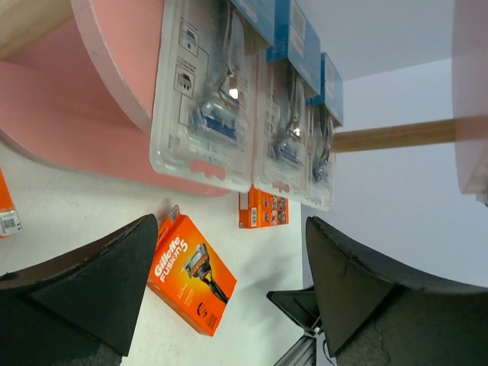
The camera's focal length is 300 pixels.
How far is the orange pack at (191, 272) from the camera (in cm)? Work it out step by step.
Real size ~ 10.4 cm
Edge pixels: (165, 301), (213, 249)
Apparent size = sqrt((213 - 165)**2 + (301 - 249)**2) = 71 px
Depth = focal length * real size / apparent size = 300 * 10.4 / 71 = 43.9 cm
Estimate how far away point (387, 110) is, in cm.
76.3
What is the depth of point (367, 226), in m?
0.786
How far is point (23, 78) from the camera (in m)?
0.257
